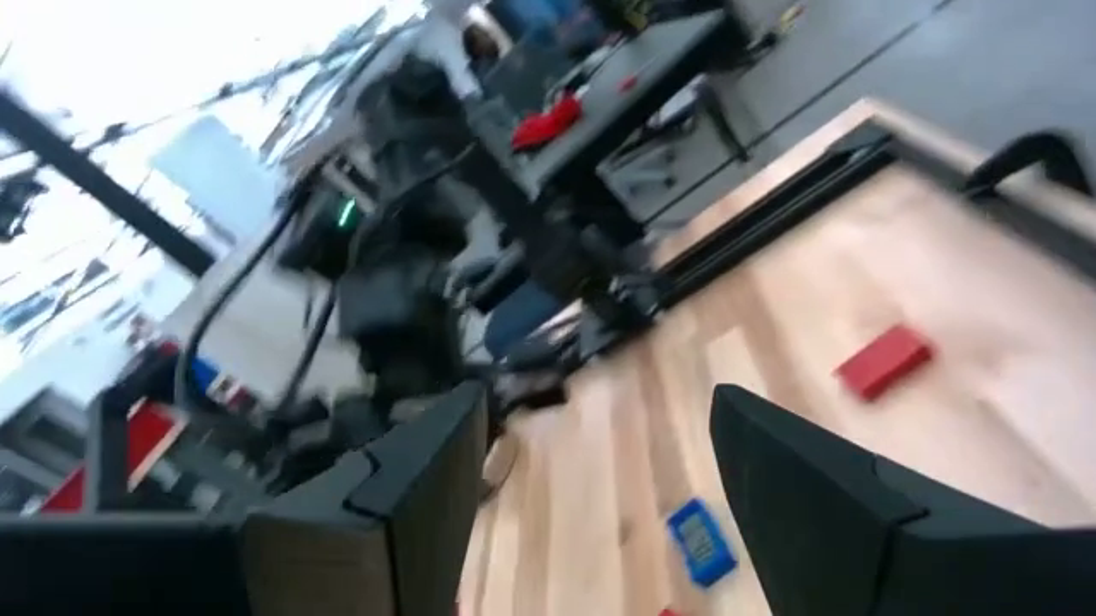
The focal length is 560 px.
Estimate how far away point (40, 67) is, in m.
3.619
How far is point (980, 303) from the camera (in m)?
0.424
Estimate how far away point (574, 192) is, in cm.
104.5
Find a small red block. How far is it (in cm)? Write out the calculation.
Location: (899, 349)
Opposite edges: (849, 388), (921, 336)
Size in the image = √((921 − 849)² + (388 − 336)²) = 89 px
Actual size ≈ 6.5 cm
Depth = focal length × actual size ÷ size in the image = 560 × 6.5 ÷ 89 = 40.9 cm
